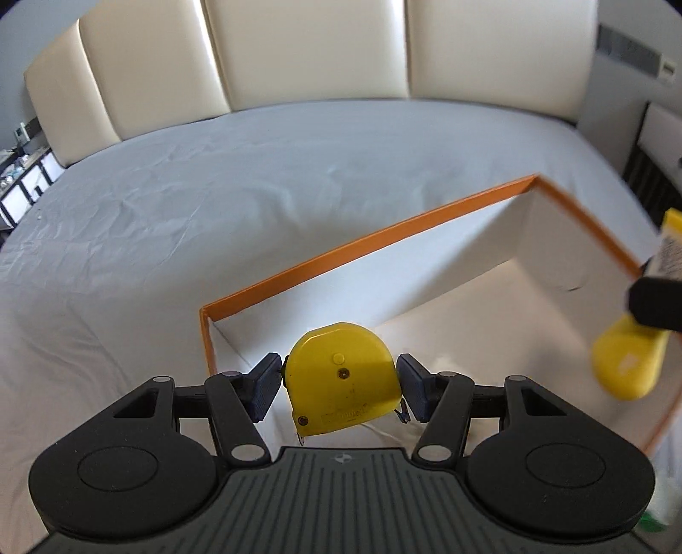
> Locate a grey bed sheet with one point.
(213, 192)
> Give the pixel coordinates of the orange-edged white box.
(385, 234)
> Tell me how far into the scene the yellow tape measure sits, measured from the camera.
5.2 in
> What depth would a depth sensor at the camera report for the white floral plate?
I don't see a white floral plate.
